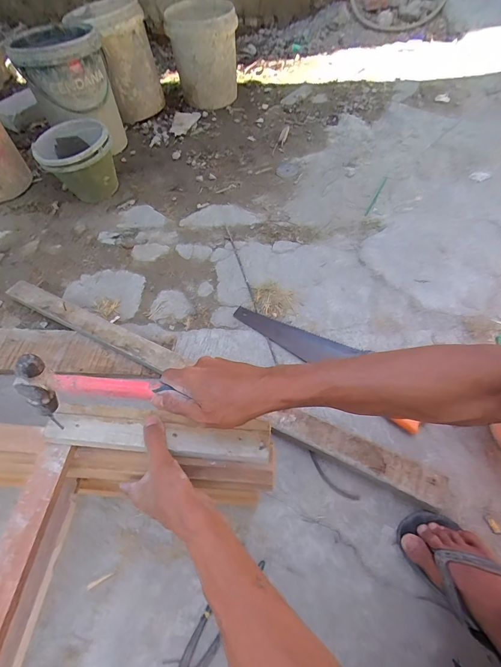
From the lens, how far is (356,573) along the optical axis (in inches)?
21.73

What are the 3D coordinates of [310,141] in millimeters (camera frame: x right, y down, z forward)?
(226, -720, 1262)

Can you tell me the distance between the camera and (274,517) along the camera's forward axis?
606 mm

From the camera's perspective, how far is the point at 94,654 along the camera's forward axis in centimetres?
52.2

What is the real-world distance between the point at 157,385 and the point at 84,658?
48.1 centimetres

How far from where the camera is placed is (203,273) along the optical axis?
957 mm

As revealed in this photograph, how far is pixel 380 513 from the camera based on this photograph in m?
0.599

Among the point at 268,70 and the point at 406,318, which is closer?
the point at 406,318

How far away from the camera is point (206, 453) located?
0.432m

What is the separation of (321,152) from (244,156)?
0.920 feet

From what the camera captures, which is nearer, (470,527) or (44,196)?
(470,527)

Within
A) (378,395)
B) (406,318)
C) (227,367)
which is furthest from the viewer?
(406,318)

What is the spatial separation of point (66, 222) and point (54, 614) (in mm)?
1037

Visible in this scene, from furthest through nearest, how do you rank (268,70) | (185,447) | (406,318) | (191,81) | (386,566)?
(268,70) > (191,81) > (406,318) > (386,566) > (185,447)

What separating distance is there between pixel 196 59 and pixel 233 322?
110.4 centimetres

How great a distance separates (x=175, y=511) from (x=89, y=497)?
38.1cm

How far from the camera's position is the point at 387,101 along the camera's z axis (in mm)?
1417

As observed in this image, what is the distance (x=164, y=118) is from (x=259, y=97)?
1.387 feet

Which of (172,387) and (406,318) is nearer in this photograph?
(172,387)

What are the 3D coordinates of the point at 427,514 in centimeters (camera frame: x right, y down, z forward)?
(30.2, 30.9, 57.5)

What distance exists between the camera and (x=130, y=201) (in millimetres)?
1141

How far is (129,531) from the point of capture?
23.96 inches

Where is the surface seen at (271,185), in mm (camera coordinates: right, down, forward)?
(75, -520, 1182)
